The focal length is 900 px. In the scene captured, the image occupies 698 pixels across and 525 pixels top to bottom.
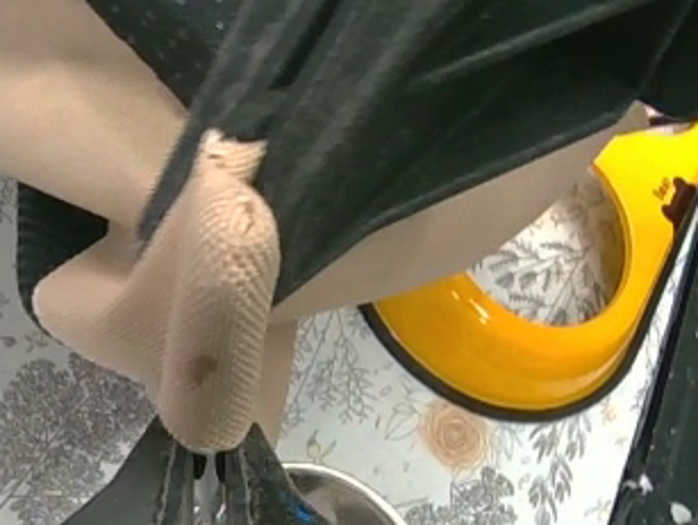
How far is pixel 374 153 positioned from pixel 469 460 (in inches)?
16.44

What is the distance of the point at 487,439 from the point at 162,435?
410mm

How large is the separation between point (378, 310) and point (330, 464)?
94mm

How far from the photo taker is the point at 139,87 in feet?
0.488

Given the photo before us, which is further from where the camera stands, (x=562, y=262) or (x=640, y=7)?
(x=562, y=262)

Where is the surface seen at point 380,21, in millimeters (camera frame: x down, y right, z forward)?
(-25, 3, 98)

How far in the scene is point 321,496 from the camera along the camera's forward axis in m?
0.437

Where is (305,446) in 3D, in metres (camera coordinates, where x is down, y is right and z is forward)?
(0.097, -0.023, 0.466)

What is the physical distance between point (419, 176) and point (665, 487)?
0.491m

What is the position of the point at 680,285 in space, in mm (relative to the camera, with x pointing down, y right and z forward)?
(17, 218, 629)

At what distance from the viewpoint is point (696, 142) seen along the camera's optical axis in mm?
621

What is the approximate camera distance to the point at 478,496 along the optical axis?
0.499 metres

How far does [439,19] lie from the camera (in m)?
0.099

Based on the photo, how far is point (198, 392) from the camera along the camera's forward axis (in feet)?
0.356

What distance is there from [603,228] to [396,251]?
491 mm

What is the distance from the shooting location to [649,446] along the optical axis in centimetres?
56.7

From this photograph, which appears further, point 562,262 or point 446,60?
point 562,262

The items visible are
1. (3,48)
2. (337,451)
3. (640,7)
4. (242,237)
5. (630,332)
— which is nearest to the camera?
(242,237)

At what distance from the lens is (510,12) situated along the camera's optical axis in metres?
0.117

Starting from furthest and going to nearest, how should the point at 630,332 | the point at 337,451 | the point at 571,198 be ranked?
1. the point at 571,198
2. the point at 630,332
3. the point at 337,451

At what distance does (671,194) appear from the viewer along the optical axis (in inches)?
23.31

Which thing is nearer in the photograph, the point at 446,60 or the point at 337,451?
the point at 446,60

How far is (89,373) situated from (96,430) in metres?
0.029
